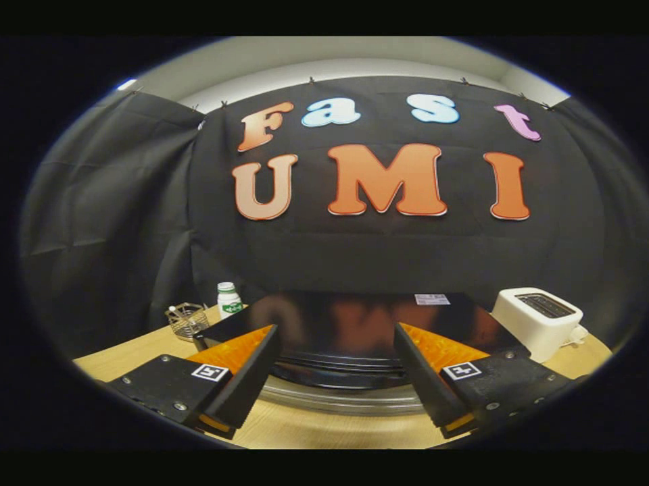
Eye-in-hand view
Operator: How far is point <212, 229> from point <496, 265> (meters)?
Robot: Estimated: 1.031 m.
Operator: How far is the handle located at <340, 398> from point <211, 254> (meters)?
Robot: Estimated: 0.812 m.
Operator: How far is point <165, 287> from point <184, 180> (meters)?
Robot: Estimated: 0.571 m.
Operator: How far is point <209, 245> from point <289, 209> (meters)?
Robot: Estimated: 0.429 m.
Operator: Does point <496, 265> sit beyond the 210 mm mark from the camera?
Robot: Yes
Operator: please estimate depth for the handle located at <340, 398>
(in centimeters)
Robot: Looks like 22.0 cm.
